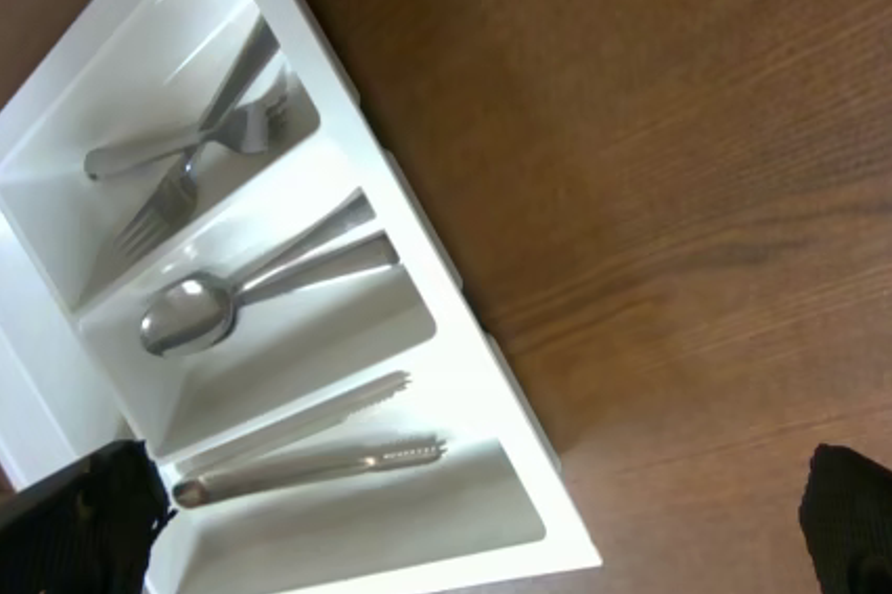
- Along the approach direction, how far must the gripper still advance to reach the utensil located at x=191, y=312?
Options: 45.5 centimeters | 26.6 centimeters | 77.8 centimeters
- 26.6 centimeters
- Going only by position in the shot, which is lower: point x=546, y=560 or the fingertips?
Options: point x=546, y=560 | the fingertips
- point x=546, y=560
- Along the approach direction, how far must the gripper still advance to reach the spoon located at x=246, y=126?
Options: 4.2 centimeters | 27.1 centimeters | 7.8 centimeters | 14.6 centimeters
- 27.1 centimeters
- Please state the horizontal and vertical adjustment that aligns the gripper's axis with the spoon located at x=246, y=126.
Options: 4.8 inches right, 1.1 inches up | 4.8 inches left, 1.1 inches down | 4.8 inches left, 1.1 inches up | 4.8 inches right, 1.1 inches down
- 4.8 inches left, 1.1 inches down
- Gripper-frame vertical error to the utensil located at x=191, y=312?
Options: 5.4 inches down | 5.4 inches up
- 5.4 inches down
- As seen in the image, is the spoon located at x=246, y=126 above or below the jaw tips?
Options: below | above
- above
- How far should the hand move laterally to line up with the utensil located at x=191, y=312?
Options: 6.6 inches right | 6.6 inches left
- 6.6 inches left
